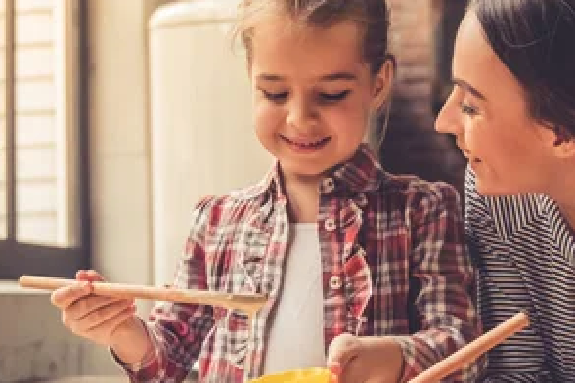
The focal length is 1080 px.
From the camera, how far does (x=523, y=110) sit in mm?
1287

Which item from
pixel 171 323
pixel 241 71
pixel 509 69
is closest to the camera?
pixel 509 69

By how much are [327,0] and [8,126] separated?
1.74m

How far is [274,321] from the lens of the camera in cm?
152

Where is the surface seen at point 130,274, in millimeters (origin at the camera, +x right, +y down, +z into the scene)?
(-508, 268, 3469)

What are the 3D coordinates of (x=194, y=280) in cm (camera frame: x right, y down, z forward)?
(-14, 13, 163)

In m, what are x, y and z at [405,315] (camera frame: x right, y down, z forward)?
(0.16, 0.17, 1.50)

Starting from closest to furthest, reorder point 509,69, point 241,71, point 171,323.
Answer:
1. point 509,69
2. point 171,323
3. point 241,71

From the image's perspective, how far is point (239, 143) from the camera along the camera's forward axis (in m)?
3.08

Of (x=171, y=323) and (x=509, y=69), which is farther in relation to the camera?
(x=171, y=323)

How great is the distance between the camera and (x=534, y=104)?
1.28 metres

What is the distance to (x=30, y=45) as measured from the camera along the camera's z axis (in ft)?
10.7

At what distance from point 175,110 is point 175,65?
0.43ft

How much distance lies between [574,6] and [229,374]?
2.20 feet

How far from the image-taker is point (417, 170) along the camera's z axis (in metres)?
3.76

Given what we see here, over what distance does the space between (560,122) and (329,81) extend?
31cm

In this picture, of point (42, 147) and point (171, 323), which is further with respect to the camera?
point (42, 147)

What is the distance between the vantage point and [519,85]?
1.28 metres

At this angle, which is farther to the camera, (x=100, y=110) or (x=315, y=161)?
(x=100, y=110)

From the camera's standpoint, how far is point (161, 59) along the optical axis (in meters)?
3.22

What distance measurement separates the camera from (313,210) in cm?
158

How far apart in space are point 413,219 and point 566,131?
297mm

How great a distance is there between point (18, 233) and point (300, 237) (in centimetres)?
174
